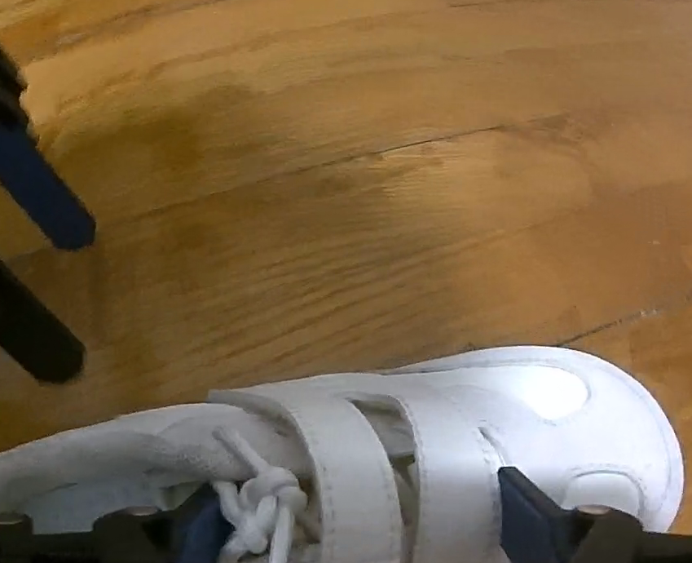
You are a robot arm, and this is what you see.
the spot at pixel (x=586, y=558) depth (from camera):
74 mm
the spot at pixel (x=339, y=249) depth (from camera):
306 mm
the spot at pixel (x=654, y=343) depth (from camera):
280 mm
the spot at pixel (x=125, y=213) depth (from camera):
319 mm
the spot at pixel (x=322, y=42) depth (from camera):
403 mm
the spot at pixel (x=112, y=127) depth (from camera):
356 mm
